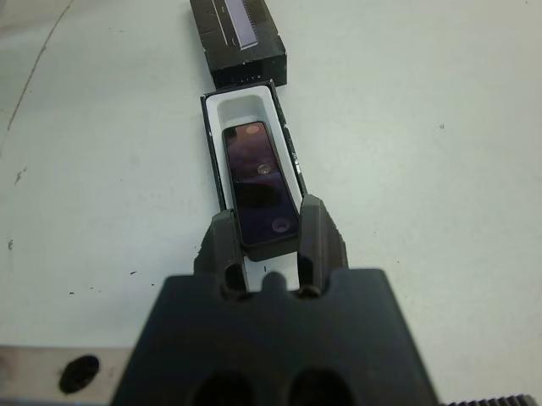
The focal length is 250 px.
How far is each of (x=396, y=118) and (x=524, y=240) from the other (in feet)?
0.364

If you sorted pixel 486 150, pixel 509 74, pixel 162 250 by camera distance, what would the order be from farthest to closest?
1. pixel 509 74
2. pixel 486 150
3. pixel 162 250

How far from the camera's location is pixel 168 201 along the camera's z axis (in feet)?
0.523

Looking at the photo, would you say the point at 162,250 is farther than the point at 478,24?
No

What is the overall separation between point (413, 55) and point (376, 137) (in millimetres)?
87

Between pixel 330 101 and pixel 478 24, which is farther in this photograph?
pixel 478 24

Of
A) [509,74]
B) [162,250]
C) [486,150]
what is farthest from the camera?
[509,74]

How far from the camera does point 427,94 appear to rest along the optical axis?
0.186 meters

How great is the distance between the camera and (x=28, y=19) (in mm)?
223

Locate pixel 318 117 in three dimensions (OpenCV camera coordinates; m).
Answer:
(0.027, -0.071, 0.179)

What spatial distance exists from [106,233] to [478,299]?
0.725 feet

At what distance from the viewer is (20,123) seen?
0.183 meters

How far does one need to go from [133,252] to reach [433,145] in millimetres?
206

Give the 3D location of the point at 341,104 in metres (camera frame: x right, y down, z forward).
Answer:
(0.045, -0.082, 0.182)

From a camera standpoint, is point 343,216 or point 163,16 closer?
point 343,216

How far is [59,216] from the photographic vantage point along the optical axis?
0.517ft

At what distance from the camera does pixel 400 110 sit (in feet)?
0.594

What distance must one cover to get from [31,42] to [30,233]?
18.8cm

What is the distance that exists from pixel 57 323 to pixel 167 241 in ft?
0.240

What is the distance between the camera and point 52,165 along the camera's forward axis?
17.0 centimetres

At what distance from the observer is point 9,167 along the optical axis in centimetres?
17.0

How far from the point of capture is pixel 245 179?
13.1 centimetres

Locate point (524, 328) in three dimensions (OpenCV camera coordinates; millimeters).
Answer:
(135, 62, 134)
